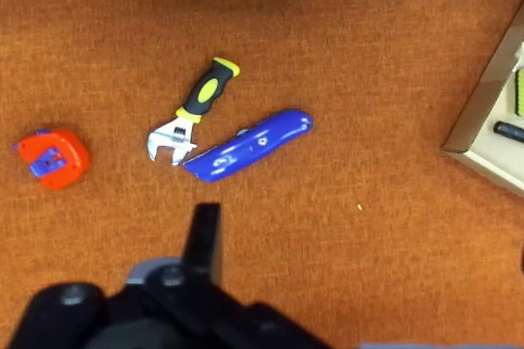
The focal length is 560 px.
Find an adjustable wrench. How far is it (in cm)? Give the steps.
Location: (172, 136)
Opposite edges: (167, 147), (235, 65)
Apparent size = √((235 - 167)² + (147 - 65)²) = 107 px
True size ≈ 10.8 cm
Distance = focal length · true size / apparent size = 560 · 10.8 / 107 = 56.5 cm
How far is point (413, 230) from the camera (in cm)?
61.8
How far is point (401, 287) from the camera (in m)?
0.620
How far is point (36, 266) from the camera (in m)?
0.565
